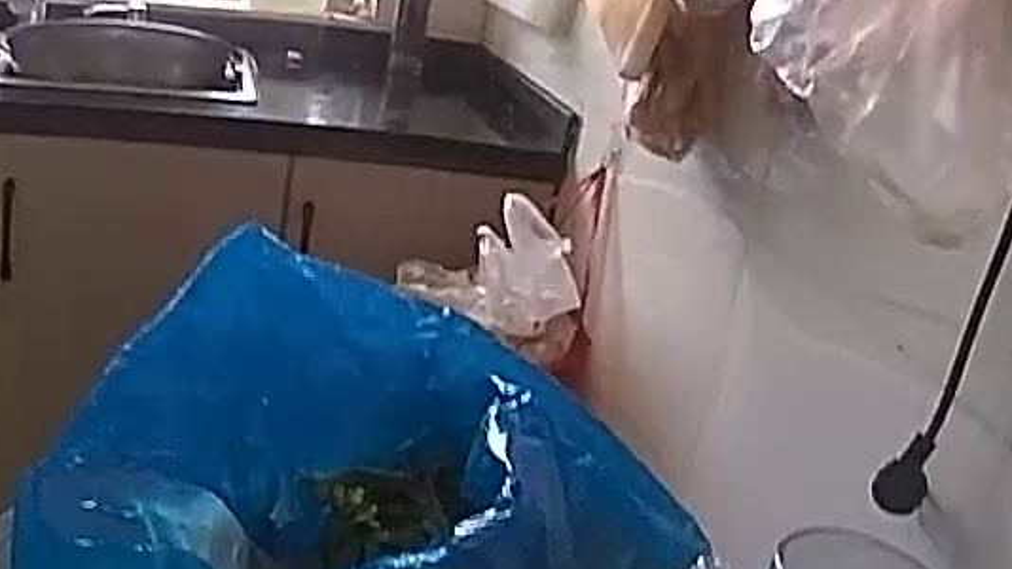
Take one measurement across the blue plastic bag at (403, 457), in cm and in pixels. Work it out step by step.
Actual span ≈ 40.5 cm
Edges: (65, 429), (656, 479)
Span in pixels = sqrt((656 - 65)^2 + (479 - 429)^2) = 593 px
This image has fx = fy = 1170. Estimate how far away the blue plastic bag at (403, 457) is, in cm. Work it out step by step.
Depth = focal length * actual span / span in pixels = 1170 * 40.5 / 593 = 79.9 cm
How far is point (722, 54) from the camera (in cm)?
96.8
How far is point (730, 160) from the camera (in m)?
0.99
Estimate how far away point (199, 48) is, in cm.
150.2
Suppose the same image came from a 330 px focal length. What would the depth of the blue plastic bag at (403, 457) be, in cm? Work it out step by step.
Depth = focal length * actual span / span in pixels = 330 * 40.5 / 593 = 22.5 cm
